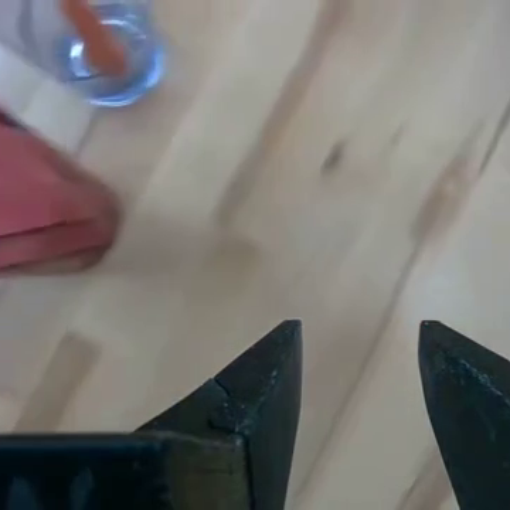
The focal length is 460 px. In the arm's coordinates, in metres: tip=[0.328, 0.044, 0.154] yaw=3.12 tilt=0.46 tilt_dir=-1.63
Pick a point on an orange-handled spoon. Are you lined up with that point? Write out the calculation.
Orange-handled spoon: pixel (87, 31)
Spot straight below the gripper: (333, 323)
Gap right in the image ≈ -0.129 m
Gap up in the image ≈ 0.151 m
Image right, in the arm's axes = (cos(yaw), sin(yaw)) = (cos(3.12), sin(3.12)) = (-1.000, 0.022)
Image up, in the arm's axes = (-sin(yaw), cos(yaw)) = (-0.022, -1.000)
Move = gap right * image right + gap up * image up = -0.129 * (-1.000, 0.022) + 0.151 * (-0.022, -1.000) = (0.126, -0.154) m
New position = tip + move = (0.328, 0.044) + (0.126, -0.154) = (0.454, -0.110) m
Length of the move = sqrt(0.126^2 + (-0.154)^2) = 0.199 m
Lined up (within 0.02 m)? 0.199 >= 0.02, so no
